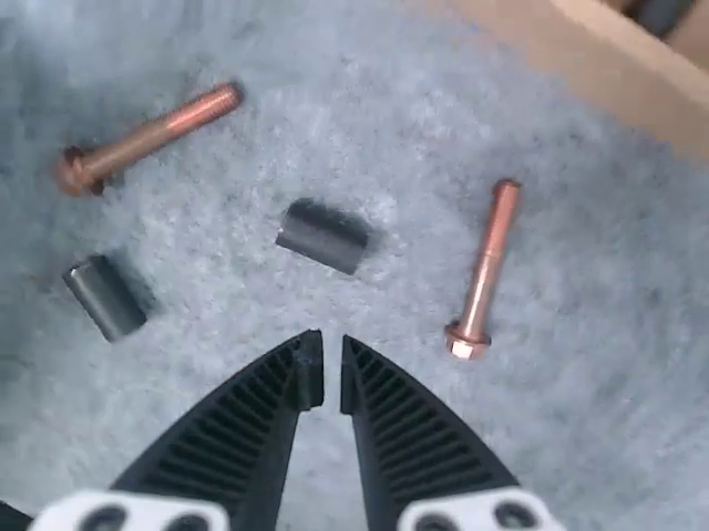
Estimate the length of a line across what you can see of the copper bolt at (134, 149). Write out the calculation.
Actual size ≈ 7.0 cm
Endpoints: (58, 181), (236, 107)
Apparent size = √((236 − 58)² + (181 − 107)²) = 193 px
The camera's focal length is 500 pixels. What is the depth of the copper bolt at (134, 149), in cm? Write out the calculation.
Distance from the camera = focal length × actual size ÷ apparent size = 500 × 7.0 ÷ 193 = 18.1 cm
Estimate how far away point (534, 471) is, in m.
0.256
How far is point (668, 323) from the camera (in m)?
0.228
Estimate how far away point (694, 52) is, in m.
0.189
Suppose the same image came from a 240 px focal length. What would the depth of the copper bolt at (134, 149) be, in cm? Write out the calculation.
Distance from the camera = focal length × actual size ÷ apparent size = 240 × 7.0 ÷ 193 = 8.7 cm
